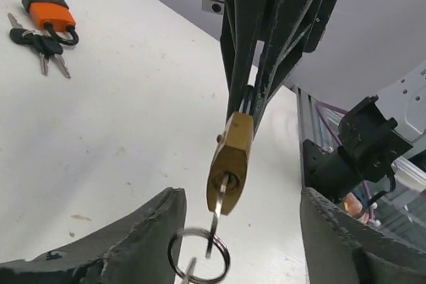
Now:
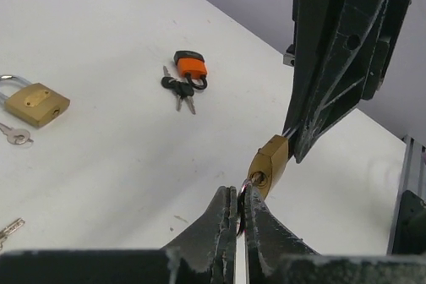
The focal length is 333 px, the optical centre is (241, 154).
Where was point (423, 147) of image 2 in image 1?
[309, 96]
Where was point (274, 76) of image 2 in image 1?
[156, 26]
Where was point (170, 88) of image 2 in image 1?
[26, 44]
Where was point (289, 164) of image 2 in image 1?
[195, 128]
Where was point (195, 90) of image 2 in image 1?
[64, 47]
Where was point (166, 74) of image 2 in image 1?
[15, 25]
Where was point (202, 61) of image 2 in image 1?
[65, 7]
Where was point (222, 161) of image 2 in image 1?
[119, 135]
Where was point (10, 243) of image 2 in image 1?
out of view
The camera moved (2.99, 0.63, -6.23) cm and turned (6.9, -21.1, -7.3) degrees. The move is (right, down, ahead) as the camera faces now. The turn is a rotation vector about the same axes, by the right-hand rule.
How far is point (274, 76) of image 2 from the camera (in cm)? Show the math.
In image 1: (156, 26)
Lens distortion: small
Corrected for the turn = (156, 26) rotated by (-6.9, 21.1, 7.3) degrees = (295, 71)
Shift in x = 295 - 274 = 21 px
Pixels from centre = 295 - 241 = 54 px
Depth = (focal length · move right - pixels from centre · move ahead) / shift = (333 · 2.99 - 54 · (-6.23)) / 21 = (995.67 - (-336.42)) / 21 = 1332.09 / 21 = 63.4 cm
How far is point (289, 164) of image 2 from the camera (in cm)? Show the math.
In image 1: (195, 128)
Lens distortion: small
Corrected for the turn = (195, 128) rotated by (-6.9, 21.1, 7.3) degrees = (320, 171)
Shift in x = 320 - 289 = 31 px
Pixels from centre = 320 - 241 = 79 px
Depth = (focal length · move right - pixels from centre · move ahead) / shift = (333 · 2.99 - 79 · (-6.23)) / 31 = (995.67 - (-492.17)) / 31 = 1487.84 / 31 = 48.0 cm
